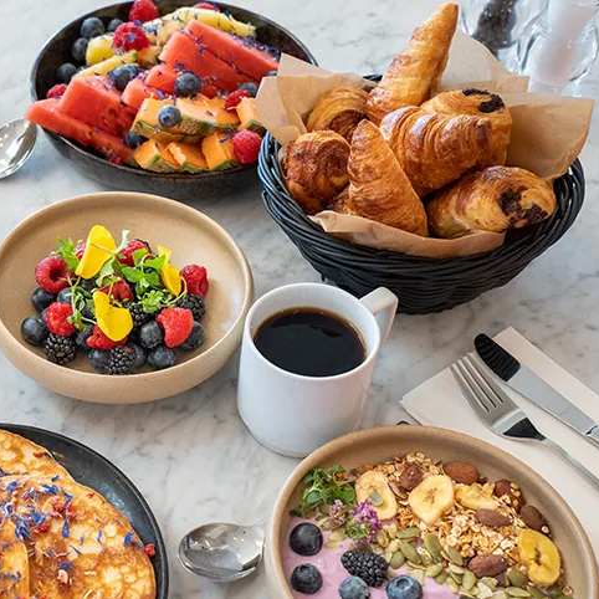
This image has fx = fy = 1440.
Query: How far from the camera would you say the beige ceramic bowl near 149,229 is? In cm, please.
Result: 100.2
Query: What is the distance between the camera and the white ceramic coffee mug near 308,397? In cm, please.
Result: 85.6
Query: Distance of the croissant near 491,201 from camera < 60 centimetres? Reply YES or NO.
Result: NO
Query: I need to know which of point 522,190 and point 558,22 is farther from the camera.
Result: point 558,22
